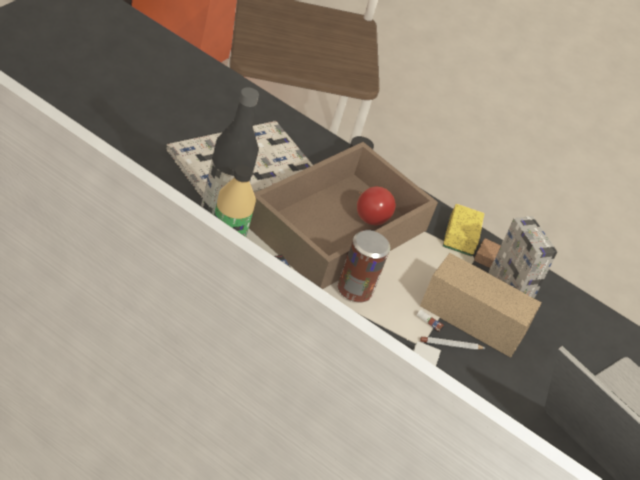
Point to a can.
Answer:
(363, 266)

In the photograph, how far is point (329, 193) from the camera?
7.677ft

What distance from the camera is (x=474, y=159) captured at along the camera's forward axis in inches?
163.29

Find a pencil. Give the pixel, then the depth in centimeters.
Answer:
(450,343), 211.4 centimeters

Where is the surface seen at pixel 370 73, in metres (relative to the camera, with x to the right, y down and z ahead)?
(0.148, -0.488, 3.551)

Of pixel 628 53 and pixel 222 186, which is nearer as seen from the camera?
pixel 222 186

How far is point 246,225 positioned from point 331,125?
2.005 meters

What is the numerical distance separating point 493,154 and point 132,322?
2.616 m

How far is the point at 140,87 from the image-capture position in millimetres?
2450

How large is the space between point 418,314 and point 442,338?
6.0cm

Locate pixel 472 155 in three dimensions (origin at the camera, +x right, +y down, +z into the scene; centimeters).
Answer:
(52.4, -29.0, 416.2)

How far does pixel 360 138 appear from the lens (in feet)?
7.944

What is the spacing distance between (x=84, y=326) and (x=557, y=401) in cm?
77.7

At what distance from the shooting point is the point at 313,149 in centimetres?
243.5

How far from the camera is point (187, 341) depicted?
5.608 feet

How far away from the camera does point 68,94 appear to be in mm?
2381

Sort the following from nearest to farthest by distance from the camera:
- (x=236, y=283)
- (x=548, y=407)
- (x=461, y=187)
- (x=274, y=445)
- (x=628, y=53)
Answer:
(x=236, y=283) < (x=274, y=445) < (x=548, y=407) < (x=461, y=187) < (x=628, y=53)

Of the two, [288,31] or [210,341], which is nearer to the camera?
[210,341]

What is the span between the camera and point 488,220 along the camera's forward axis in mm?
3925
